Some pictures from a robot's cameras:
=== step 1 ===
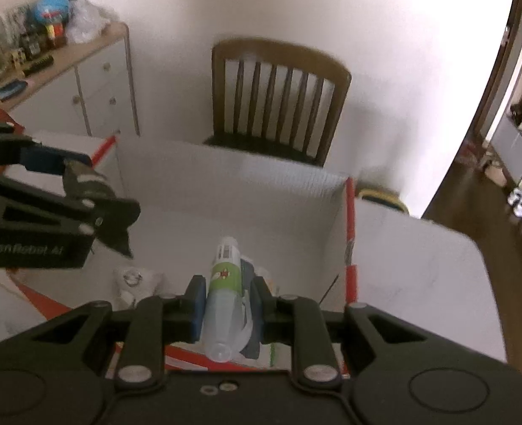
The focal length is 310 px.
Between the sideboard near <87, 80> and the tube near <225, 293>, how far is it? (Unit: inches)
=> About 37.7 inches.
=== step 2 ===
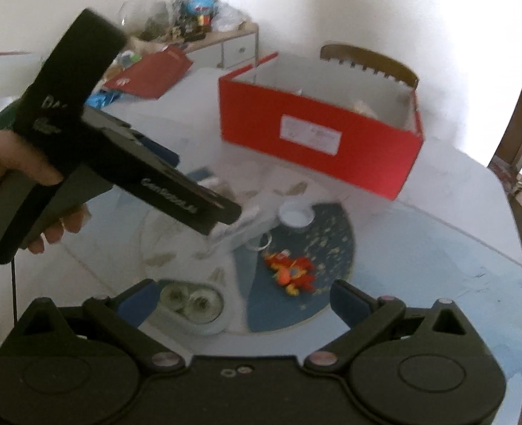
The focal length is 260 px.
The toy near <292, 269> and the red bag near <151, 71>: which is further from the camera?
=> The red bag.
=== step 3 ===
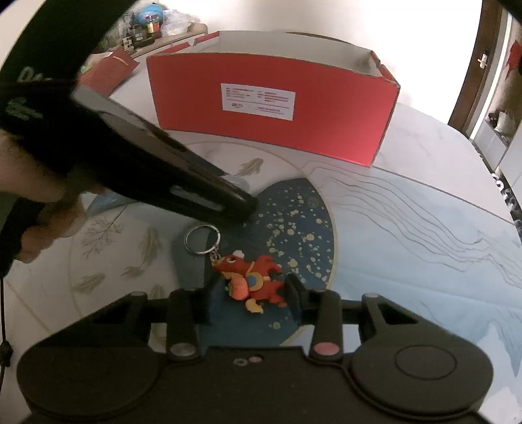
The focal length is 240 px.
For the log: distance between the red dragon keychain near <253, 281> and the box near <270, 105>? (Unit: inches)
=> About 7.2 inches.
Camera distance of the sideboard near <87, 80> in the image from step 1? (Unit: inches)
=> About 31.7 inches.
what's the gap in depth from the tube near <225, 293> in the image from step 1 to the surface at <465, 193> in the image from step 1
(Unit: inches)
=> About 68.0 inches.
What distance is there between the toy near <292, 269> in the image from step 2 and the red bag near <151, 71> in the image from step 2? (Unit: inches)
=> About 23.7 inches.
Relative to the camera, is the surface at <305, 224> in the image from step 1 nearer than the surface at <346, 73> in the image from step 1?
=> Yes.
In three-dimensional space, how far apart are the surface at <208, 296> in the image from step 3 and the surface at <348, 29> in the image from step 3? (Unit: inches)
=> About 46.1 inches.
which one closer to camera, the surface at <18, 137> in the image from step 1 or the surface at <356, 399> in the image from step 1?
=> The surface at <356, 399> in the image from step 1.
